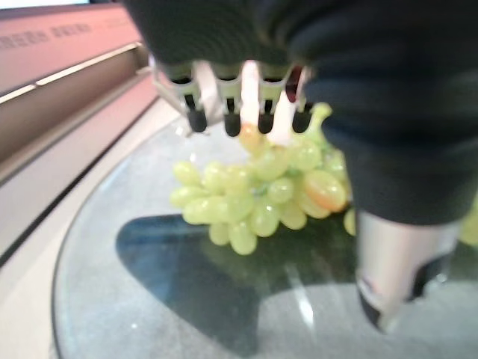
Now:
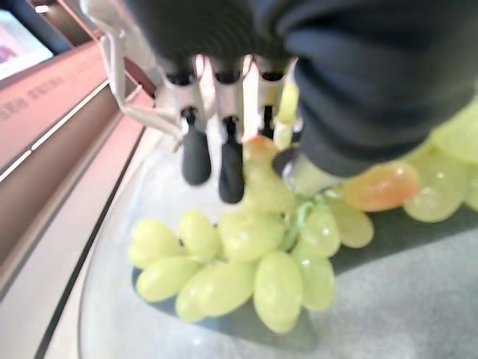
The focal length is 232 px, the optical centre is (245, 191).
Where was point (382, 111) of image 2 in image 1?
on the gripper
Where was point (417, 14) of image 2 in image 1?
on the gripper
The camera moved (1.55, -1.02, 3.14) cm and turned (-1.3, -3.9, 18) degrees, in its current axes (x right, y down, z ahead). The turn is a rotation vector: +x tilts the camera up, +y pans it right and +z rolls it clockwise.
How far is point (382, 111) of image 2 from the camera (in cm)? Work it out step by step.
Match in image 1: it moves with the camera, so can't triangulate
Depth by eye ≈ 5.0 cm
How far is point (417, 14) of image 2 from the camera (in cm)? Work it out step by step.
Match in image 1: it moves with the camera, so can't triangulate
Depth by eye ≈ 3.8 cm
